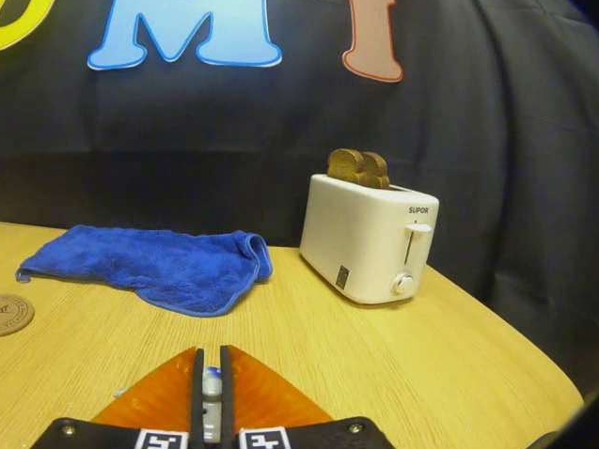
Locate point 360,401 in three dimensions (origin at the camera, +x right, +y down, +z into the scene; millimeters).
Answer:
(62, 155, 202)

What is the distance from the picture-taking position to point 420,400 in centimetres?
20.2

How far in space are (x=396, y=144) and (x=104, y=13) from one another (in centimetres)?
65.9

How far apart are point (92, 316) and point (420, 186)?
26.96 inches

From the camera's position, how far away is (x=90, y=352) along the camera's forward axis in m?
0.189

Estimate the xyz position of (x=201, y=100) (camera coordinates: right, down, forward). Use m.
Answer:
(-0.153, -0.244, 0.458)

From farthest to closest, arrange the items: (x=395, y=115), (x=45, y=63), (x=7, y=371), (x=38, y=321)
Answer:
(x=395, y=115) > (x=45, y=63) > (x=38, y=321) > (x=7, y=371)

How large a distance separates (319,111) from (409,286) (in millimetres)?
382

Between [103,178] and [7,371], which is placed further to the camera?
[103,178]

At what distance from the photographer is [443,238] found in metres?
0.640

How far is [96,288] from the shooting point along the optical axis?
0.298m

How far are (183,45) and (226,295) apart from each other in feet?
1.539

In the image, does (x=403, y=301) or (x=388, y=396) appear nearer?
(x=388, y=396)

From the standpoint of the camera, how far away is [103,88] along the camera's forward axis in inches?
15.37

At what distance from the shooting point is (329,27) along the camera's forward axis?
50.2cm

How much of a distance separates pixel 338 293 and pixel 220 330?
18.9 centimetres

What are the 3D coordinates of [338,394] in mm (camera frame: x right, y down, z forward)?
(43, 151, 209)

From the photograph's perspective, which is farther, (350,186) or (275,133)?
(275,133)

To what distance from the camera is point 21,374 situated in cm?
12.9

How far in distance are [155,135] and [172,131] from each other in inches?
1.20

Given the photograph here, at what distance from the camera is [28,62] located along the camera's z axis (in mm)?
310

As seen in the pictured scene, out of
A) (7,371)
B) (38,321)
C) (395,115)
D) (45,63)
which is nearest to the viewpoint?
(7,371)

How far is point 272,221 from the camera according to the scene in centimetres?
57.4
